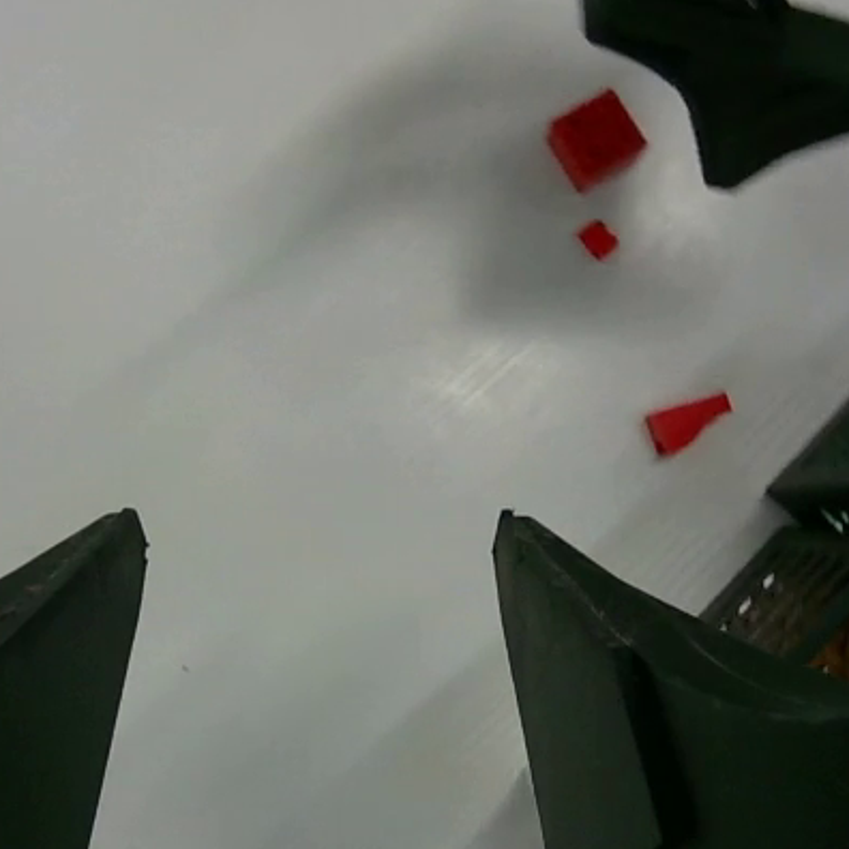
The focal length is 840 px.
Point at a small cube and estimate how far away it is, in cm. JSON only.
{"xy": [594, 140], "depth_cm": 36.6}
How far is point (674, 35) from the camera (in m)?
0.21
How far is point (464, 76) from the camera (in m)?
0.39
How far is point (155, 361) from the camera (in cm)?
39.2
